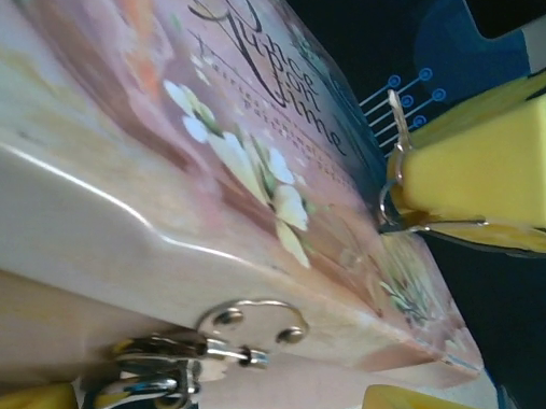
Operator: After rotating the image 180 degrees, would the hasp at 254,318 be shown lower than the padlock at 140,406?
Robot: Yes
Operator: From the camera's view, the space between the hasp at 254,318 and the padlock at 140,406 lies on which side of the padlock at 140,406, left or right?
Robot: Right
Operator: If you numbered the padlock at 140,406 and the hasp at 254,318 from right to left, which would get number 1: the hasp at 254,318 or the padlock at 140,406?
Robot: The hasp
